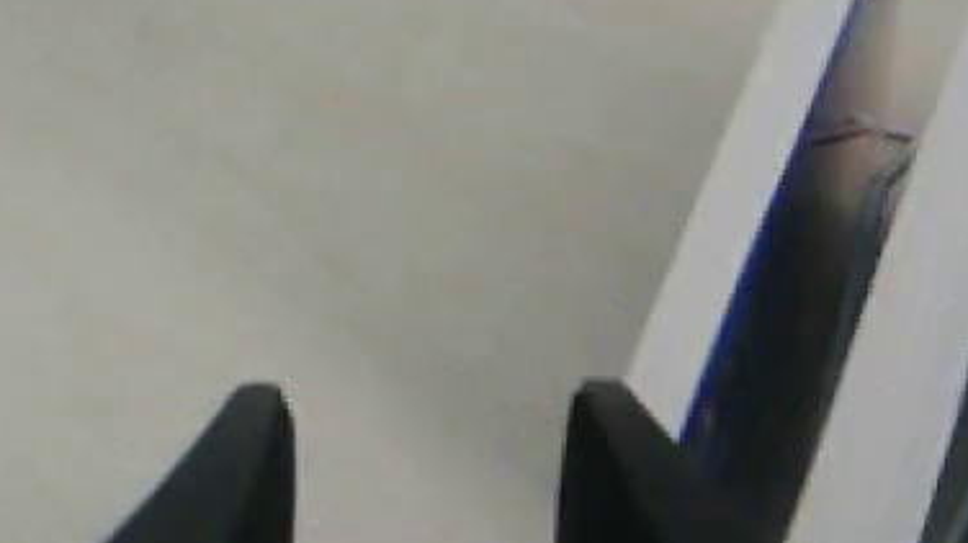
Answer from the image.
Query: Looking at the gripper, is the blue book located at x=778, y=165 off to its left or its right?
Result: right
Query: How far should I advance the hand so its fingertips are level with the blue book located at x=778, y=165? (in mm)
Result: 103 millimetres
